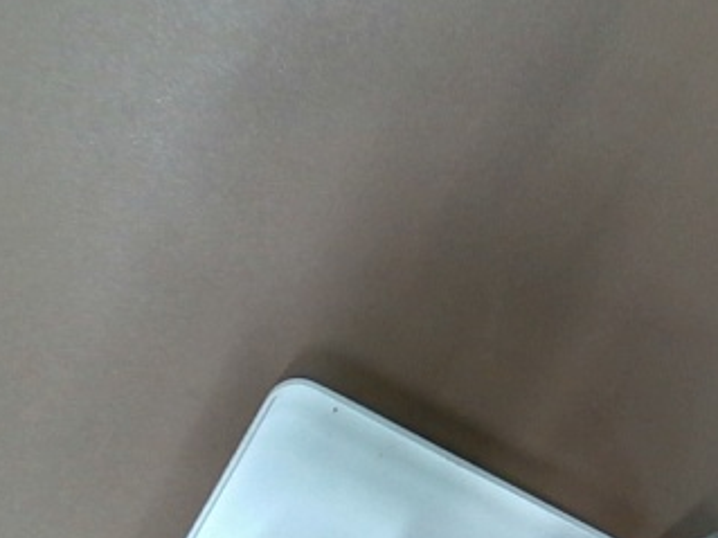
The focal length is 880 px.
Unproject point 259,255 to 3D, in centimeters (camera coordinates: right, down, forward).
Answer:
(-2.9, -0.3, 26.6)

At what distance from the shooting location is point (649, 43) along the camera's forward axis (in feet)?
0.863

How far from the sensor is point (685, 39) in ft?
0.865

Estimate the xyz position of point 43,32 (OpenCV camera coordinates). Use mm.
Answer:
(-85, -63, 255)

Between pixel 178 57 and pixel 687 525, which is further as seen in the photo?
pixel 687 525

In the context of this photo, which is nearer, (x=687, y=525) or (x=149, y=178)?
(x=149, y=178)

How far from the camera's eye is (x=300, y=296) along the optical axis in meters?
0.269

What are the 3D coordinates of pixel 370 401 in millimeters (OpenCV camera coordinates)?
(4, 42, 275)

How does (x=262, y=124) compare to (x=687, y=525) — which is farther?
(x=687, y=525)

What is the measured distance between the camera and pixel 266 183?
0.864 ft

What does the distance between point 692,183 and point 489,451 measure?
0.348 feet

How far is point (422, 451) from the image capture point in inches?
10.70

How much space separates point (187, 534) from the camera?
273 mm

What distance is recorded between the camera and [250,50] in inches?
10.15

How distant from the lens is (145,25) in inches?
10.06

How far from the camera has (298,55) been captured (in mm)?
259

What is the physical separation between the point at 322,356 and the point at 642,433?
11.0 centimetres

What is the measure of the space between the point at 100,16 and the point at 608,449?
20.2cm

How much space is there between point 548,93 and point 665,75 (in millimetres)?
36

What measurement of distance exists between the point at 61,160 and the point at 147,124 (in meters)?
0.026

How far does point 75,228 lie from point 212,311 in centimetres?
4.5
